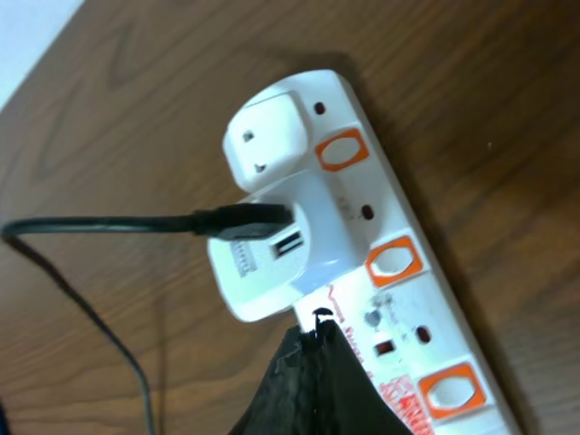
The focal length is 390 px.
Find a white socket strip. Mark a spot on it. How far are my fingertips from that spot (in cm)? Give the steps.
Where the fingertips would meet: pixel (298, 359), depth ≈ 9.5 cm
White socket strip: pixel (390, 301), depth ≈ 16.0 cm
Ahead = object depth - fingertip depth = 16.0 - 9.5 = 6.5 cm
Right of the fingertips ≈ 3.7 cm
Down from the fingertips ≈ 0.0 cm
Total distance = √(ahead² + right² + down²) = √(6.5² + 3.7² + 0.0²) = 7.5 cm
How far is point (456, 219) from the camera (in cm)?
17.2
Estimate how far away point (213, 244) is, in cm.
17.0
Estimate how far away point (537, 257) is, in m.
0.155
